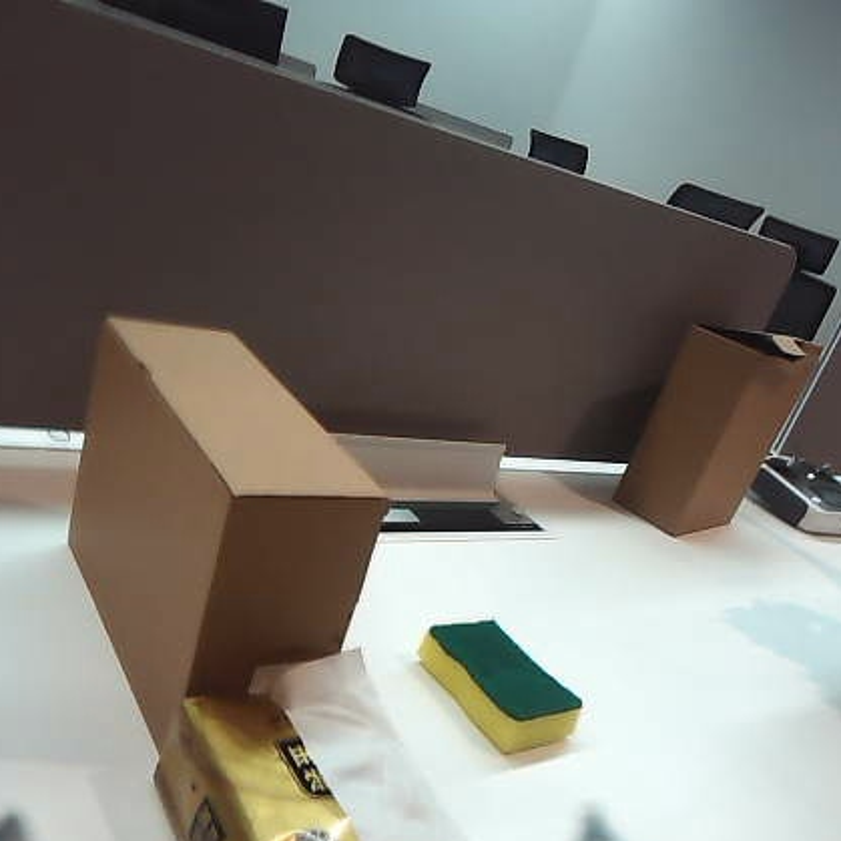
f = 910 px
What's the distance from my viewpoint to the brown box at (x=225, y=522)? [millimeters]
about 434 millimeters
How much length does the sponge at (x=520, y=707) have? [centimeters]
about 11.1 centimeters
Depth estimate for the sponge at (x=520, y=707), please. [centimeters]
about 60.8 centimeters
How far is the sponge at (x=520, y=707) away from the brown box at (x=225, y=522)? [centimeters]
about 27.3 centimeters
